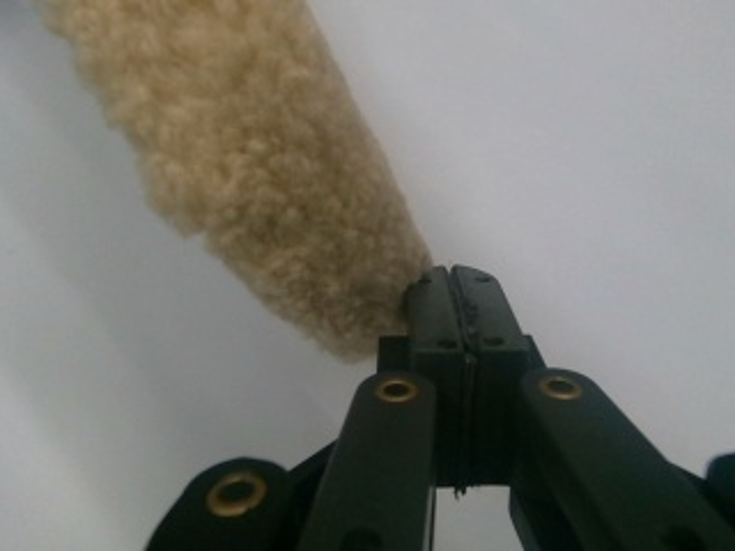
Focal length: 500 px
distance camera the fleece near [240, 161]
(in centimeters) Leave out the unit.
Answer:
9.2
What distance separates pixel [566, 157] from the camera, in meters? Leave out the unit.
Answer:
0.209
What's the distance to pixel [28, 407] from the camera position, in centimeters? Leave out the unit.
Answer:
15.3
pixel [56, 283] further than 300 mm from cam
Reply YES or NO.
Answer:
NO.
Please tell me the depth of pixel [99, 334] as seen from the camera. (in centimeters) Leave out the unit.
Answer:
16.4
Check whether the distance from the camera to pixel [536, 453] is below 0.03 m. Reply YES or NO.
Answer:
NO.
